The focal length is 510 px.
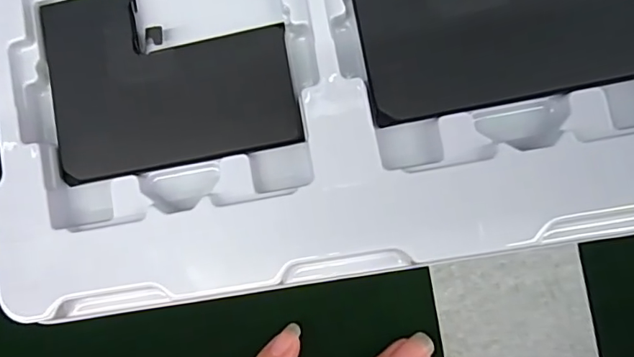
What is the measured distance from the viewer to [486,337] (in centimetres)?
18.8

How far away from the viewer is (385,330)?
0.614 feet

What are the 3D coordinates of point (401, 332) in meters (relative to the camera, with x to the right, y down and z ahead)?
(0.030, 0.056, 0.187)

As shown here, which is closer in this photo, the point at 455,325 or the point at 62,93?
the point at 62,93

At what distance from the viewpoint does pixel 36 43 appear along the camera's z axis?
6.08 inches

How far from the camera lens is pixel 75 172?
0.500 ft

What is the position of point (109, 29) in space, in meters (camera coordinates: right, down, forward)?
(-0.067, -0.048, 0.156)

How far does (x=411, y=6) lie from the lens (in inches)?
6.15

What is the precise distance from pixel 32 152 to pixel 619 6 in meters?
0.18

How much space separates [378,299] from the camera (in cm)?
18.8

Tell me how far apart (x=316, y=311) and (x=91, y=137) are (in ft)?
0.33

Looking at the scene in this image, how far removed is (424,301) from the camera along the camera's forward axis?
18.9cm

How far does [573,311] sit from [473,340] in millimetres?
35

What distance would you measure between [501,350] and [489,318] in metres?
0.01

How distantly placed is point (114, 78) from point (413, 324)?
0.13 metres

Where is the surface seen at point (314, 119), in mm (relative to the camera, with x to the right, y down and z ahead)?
(-1, -17, 146)

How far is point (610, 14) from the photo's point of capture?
0.16m

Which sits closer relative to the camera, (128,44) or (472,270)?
(128,44)

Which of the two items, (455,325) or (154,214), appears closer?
(154,214)

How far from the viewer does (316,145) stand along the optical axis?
0.15 metres

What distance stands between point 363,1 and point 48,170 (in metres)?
0.11
